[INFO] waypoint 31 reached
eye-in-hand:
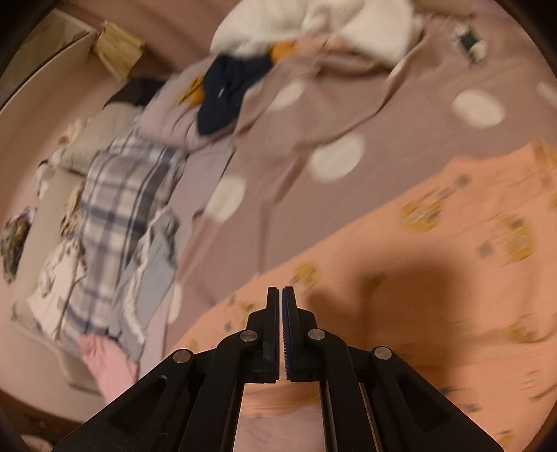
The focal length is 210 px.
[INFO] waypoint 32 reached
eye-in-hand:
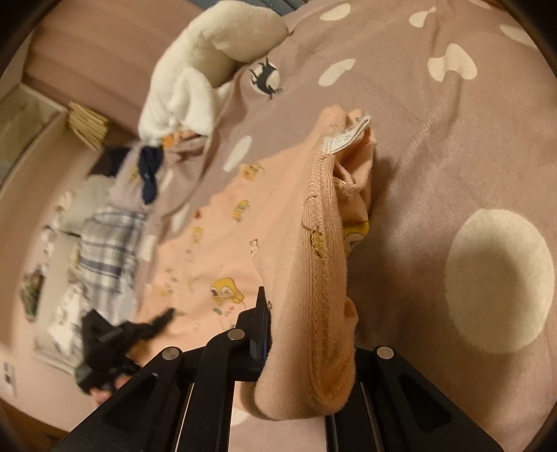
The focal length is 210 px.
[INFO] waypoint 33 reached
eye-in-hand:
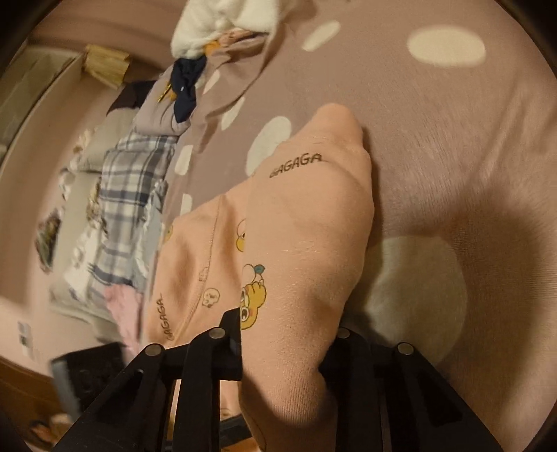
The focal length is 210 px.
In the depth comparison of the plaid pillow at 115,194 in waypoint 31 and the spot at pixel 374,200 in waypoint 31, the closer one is the spot at pixel 374,200 in waypoint 31.
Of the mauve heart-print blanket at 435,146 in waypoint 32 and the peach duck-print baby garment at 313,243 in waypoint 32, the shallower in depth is the peach duck-print baby garment.
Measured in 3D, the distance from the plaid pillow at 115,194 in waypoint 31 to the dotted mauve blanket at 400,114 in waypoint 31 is 606 millimeters.
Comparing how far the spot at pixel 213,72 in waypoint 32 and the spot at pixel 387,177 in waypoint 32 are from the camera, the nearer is the spot at pixel 387,177 in waypoint 32.
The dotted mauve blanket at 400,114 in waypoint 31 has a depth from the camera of 186 millimeters.
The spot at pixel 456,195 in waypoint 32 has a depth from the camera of 83 millimeters.
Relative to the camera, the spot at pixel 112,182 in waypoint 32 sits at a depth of 915 millimeters.
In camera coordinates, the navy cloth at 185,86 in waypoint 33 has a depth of 427 millimeters.
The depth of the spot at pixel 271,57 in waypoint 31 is 282 millimeters.
